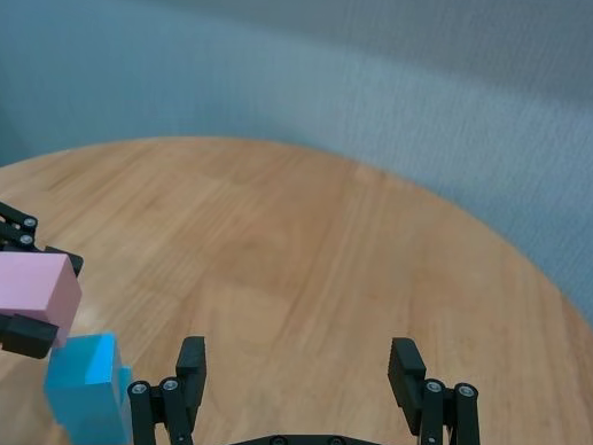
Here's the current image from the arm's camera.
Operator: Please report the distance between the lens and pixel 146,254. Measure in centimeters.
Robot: 36.6 centimeters
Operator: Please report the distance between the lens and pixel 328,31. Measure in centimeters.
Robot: 47.6 centimeters
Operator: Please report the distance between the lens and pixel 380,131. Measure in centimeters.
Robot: 49.8 centimeters
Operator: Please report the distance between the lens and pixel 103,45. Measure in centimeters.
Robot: 66.8 centimeters
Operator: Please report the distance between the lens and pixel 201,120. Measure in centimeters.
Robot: 63.6 centimeters
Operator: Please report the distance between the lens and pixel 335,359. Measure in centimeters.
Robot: 29.9 centimeters
